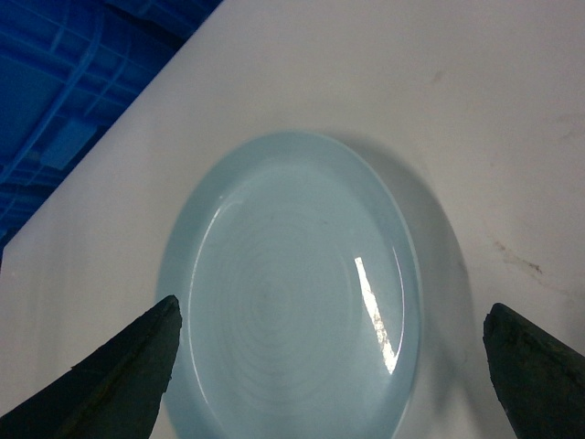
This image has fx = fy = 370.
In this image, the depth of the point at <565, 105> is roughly 0.137 m.
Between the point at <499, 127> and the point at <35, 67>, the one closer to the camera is the point at <499, 127>.
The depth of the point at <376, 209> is 0.176 m.
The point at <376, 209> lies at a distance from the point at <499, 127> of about 0.062 m.
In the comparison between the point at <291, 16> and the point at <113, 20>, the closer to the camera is the point at <291, 16>.
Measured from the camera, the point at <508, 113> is 0.149 m away.
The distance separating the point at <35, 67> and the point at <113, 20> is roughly 0.083 m.
